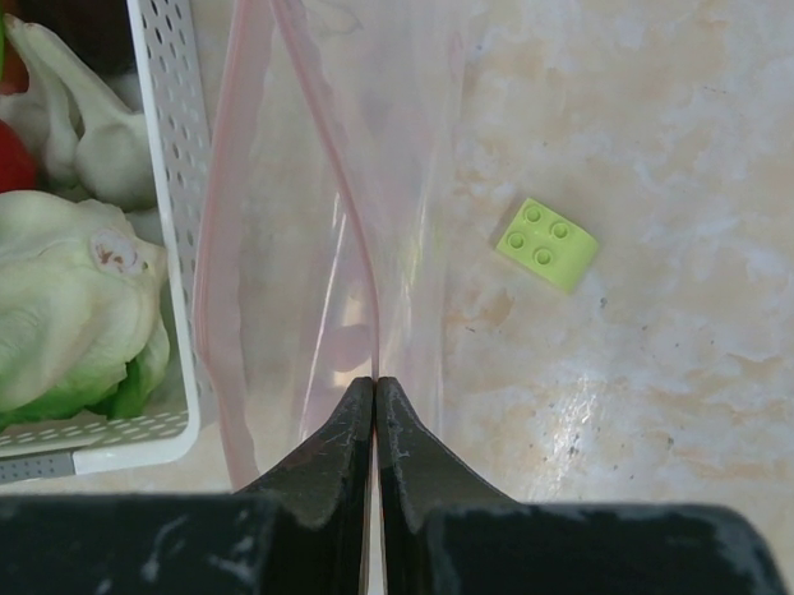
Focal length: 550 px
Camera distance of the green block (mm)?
288 mm
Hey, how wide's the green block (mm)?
31 mm
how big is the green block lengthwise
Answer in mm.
47 mm
